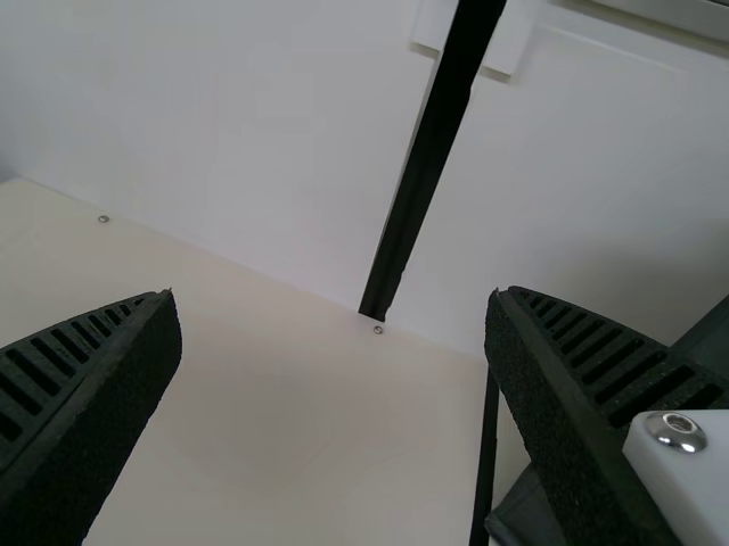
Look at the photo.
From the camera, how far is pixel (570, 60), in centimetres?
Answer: 39.7 centimetres
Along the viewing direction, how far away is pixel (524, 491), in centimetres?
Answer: 44.7 centimetres
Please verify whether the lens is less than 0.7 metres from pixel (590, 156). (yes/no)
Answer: yes
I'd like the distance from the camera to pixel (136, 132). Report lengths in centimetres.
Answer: 57.7 centimetres
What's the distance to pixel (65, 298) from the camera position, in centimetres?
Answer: 52.5 centimetres
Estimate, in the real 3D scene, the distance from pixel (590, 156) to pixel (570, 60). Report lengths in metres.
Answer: 0.094 metres
